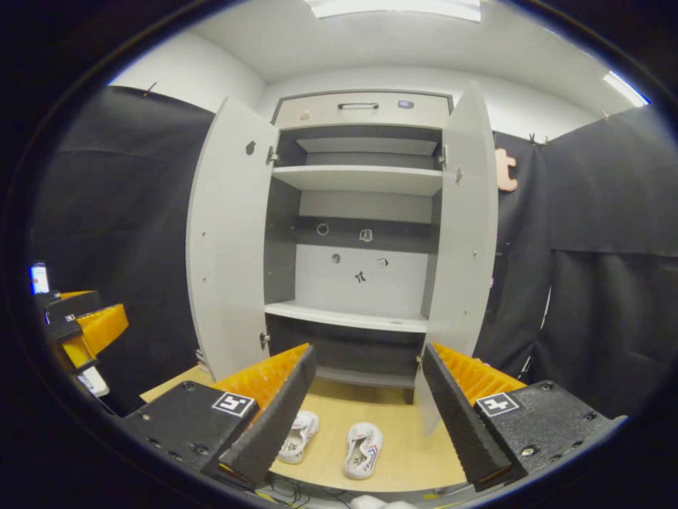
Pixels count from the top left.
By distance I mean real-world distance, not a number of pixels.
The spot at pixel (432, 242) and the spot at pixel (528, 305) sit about 0.68 m from each other.
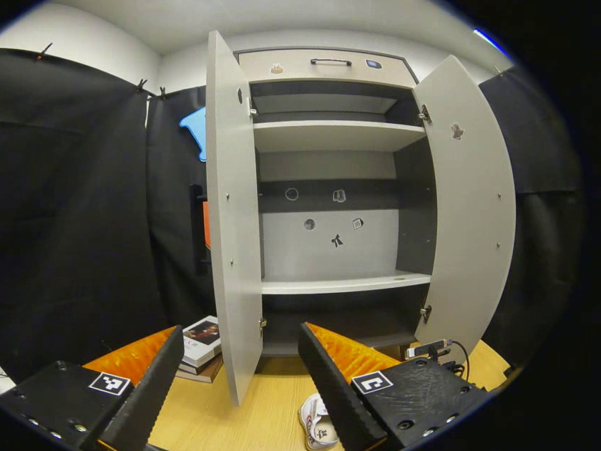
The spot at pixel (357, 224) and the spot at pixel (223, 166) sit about 0.59 m from each other.
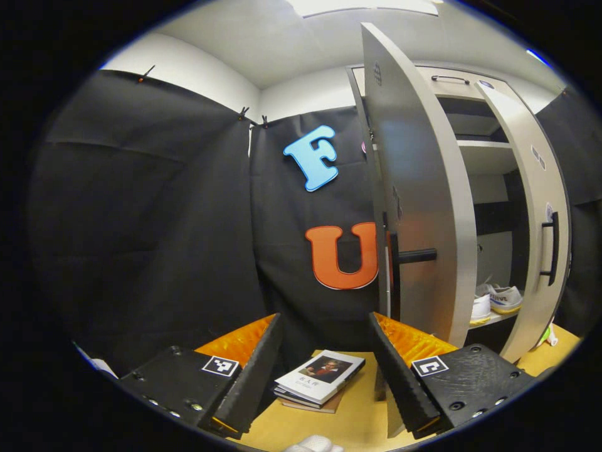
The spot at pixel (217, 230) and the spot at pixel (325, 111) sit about 0.80 m from each other.
